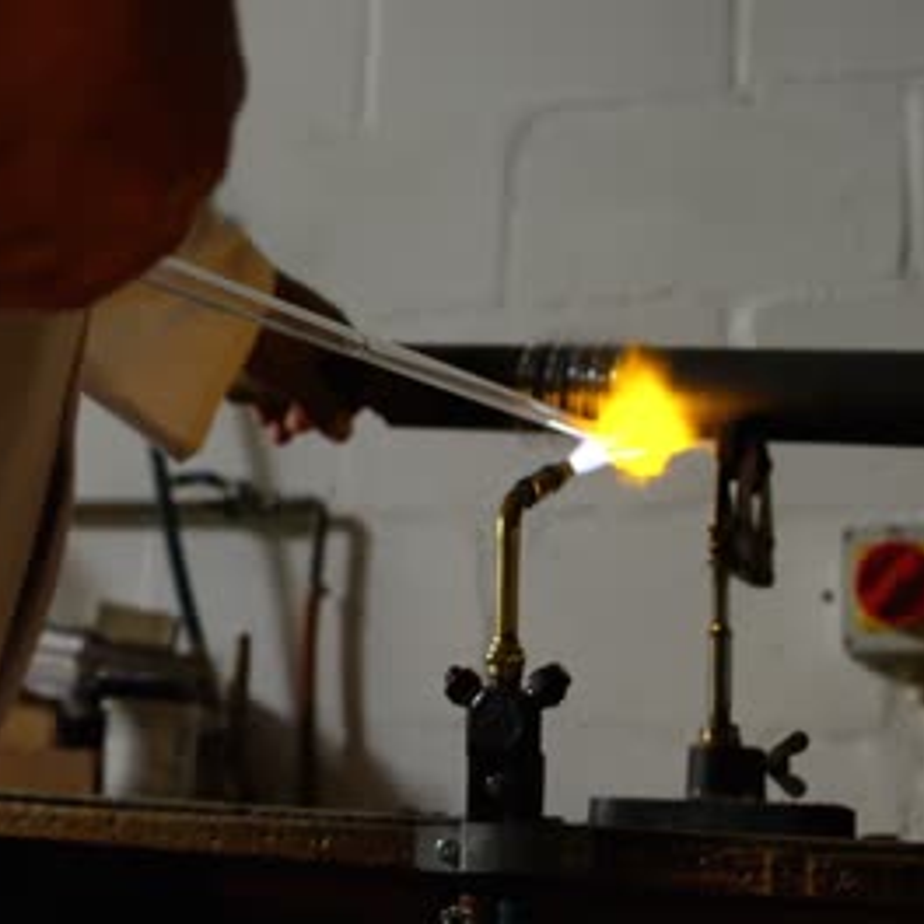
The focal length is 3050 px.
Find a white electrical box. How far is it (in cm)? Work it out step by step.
Position in the image: (904, 596)
Edges: (901, 526), (911, 666)
Apparent size = √((911 − 901)² + (666 − 526)²) = 140 px
Physical size ≈ 10.5 cm
Depth = focal length × physical size ÷ apparent size = 3050 × 10.5 ÷ 140 = 228.8 cm
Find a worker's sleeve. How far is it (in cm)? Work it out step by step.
Position in the image: (176, 344)
Edges: (131, 421), (239, 229)
Apparent size = √((239 − 131)² + (421 − 229)²) = 220 px
Physical size ≈ 12.7 cm
Depth = focal length × physical size ÷ apparent size = 3050 × 12.7 ÷ 220 = 176.1 cm
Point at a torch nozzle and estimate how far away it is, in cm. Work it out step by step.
Position in the image: (512, 568)
Edges: (498, 684), (537, 470)
Apparent size = √((537 − 498)² + (684 − 470)²) = 218 px
Physical size ≈ 11.6 cm
Depth = focal length × physical size ÷ apparent size = 3050 × 11.6 ÷ 218 = 162.3 cm
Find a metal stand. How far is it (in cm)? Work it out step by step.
Position in the image: (719, 736)
Edges: (726, 831), (743, 432)
Apparent size = √((743 − 726)² + (831 − 432)²) = 399 px
Physical size ≈ 23.8 cm
Depth = focal length × physical size ÷ apparent size = 3050 × 23.8 ÷ 399 = 181.9 cm
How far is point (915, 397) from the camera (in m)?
1.798
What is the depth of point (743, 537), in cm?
191.5
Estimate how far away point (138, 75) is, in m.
1.184
